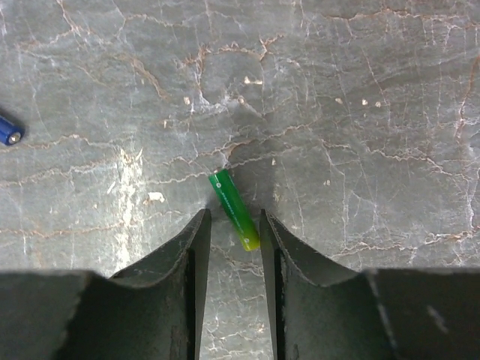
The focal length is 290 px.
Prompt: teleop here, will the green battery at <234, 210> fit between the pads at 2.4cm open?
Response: yes

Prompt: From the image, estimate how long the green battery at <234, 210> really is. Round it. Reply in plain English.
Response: The overall length of the green battery at <234, 210> works out to 4cm.

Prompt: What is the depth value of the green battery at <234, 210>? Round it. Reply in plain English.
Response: The estimated depth of the green battery at <234, 210> from the camera is 15cm.

